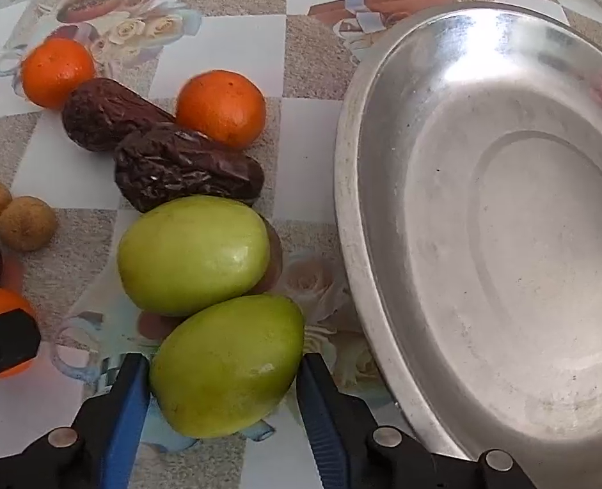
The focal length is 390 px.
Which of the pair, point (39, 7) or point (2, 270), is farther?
point (39, 7)

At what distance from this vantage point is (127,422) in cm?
7.7

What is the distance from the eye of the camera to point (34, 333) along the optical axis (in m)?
0.105

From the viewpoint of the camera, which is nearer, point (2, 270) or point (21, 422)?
point (21, 422)

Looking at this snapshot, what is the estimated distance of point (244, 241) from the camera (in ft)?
0.388

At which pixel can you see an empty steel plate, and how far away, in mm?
(535, 232), 153 mm

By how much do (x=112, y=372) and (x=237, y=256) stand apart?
0.227 ft

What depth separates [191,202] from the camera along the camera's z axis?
0.120 meters

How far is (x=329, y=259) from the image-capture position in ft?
0.484

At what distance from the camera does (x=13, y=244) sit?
13.3cm

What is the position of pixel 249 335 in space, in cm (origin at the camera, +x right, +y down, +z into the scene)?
(-1.3, 2.5, 10.4)

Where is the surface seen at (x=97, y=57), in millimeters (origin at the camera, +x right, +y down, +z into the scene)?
(-109, -109, 182)

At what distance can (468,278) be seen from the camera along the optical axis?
0.146 metres

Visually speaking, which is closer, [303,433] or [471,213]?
[303,433]

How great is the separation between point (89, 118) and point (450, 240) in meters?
0.156

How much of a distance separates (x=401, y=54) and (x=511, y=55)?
0.259 feet

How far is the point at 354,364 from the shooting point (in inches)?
5.32
